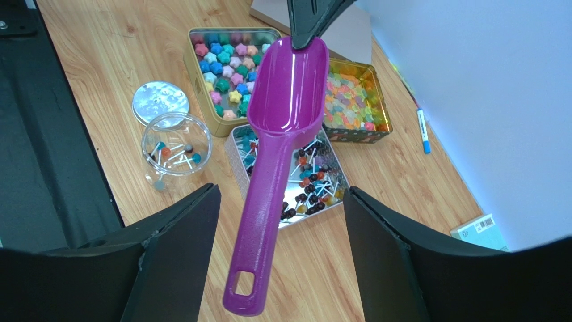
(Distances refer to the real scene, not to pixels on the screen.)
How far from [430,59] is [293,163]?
0.473m

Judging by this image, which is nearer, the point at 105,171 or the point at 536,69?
the point at 105,171

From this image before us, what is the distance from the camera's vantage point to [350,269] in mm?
497

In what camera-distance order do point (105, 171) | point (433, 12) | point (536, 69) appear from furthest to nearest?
1. point (433, 12)
2. point (536, 69)
3. point (105, 171)

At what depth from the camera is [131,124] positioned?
44.0 cm

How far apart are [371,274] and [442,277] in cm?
4.5

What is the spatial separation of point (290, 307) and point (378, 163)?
1.122ft

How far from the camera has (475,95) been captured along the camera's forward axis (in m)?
0.657

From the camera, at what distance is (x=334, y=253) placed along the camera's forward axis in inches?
19.55

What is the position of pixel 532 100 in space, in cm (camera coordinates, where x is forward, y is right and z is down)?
(57.6, 50.7, -12.0)

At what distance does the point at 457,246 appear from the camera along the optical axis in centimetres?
7.1

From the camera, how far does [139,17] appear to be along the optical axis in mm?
512

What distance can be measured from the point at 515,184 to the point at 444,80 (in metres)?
0.286

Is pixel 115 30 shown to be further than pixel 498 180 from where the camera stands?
No

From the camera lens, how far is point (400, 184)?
619 mm

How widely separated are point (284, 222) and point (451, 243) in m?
0.407

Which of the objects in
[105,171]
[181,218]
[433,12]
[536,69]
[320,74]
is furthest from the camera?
[433,12]

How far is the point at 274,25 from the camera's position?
0.627 m

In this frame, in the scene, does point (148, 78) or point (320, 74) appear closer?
point (320, 74)

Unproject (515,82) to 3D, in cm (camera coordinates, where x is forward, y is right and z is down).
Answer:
(59.0, 48.2, -16.1)

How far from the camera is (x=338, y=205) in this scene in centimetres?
53.3

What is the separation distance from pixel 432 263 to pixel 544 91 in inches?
27.86

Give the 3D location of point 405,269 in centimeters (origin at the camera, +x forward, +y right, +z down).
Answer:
(7.3, 3.1, 2.8)
